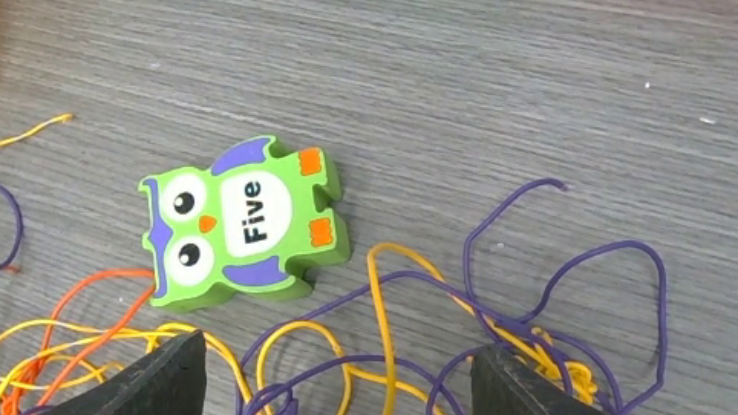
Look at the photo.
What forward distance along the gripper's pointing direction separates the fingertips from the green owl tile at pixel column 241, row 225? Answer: Around 74 mm.
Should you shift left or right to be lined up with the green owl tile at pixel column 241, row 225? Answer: Left.
